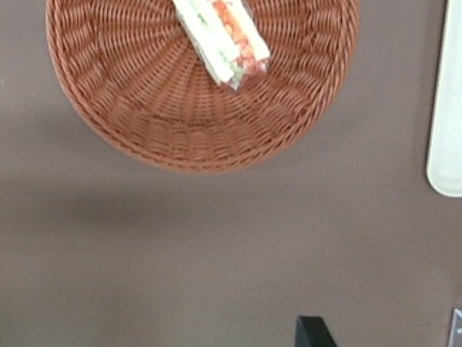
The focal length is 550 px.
Depth aside, aligning with the basket at (x=103, y=83) needs a move of 6 cm left and 5 cm up.
The basket at (x=103, y=83) lies ahead of the gripper tips, along the gripper axis, by 43 cm.
